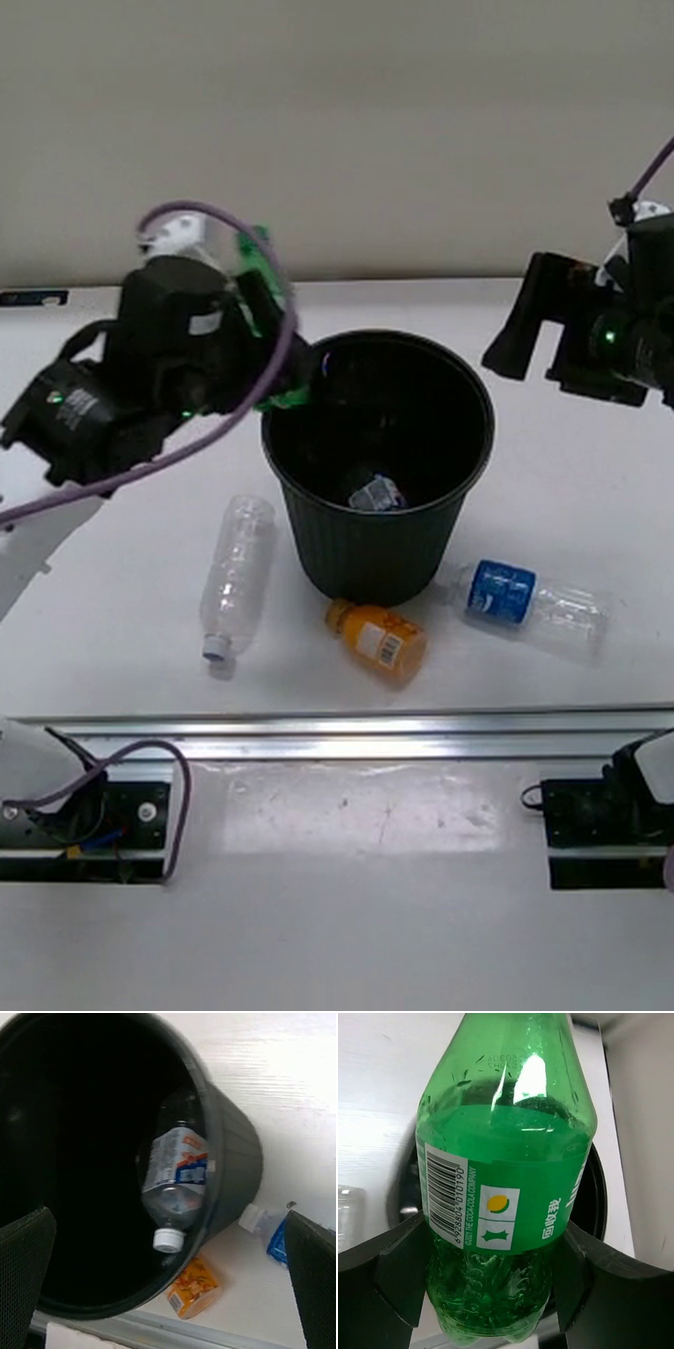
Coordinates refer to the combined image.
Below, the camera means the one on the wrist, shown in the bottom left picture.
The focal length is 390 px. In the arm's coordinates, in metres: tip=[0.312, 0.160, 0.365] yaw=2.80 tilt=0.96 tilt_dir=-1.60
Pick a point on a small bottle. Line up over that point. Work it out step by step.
Small bottle: pixel (174, 1173)
Where the gripper would land: (296, 1190)
Offset right in the picture: about -0.109 m
Offset up in the picture: about 0.020 m
Picture right, in the arm's axes = (cos(yaw), sin(yaw)) = (cos(2.80), sin(2.80)) = (-0.942, 0.335)
Picture up, in the arm's axes = (-sin(yaw), cos(yaw)) = (-0.335, -0.942)
Move = offset right * picture right + offset up * picture up = -0.109 * (-0.942, 0.335) + 0.020 * (-0.335, -0.942) = (0.096, -0.055) m
Goal = tip + move = (0.312, 0.160) + (0.096, -0.055) = (0.408, 0.105) m
Length of the move = sqrt(0.096^2 + (-0.055)^2) = 0.111 m
Lined up before the move (within 0.02 m)? 0.111 >= 0.02, so no
